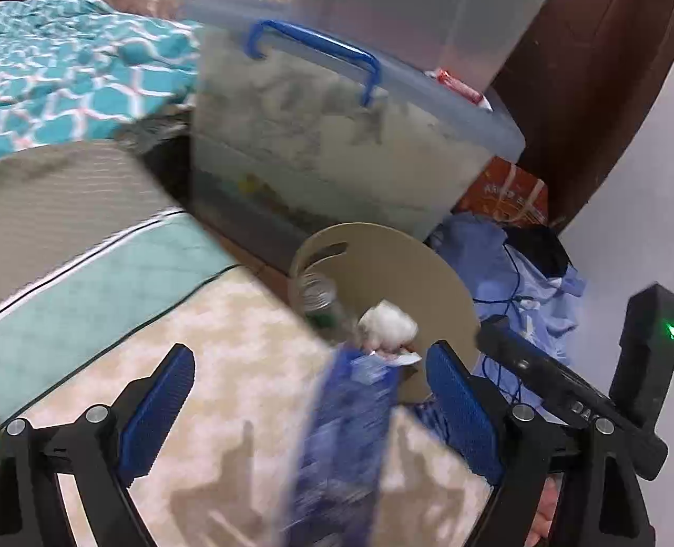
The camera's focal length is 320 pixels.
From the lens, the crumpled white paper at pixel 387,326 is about 32.8 centimetres away.
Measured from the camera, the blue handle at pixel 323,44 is 25.0 centimetres away.
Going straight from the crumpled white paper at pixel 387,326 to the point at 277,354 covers 15.0 centimetres.
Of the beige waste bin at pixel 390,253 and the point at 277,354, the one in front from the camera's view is the point at 277,354.
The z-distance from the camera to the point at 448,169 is 33.1 centimetres.
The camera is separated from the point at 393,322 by 32.8 centimetres.
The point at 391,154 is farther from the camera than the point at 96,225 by 11.3 centimetres.
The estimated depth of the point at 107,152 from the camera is 28.1 centimetres.
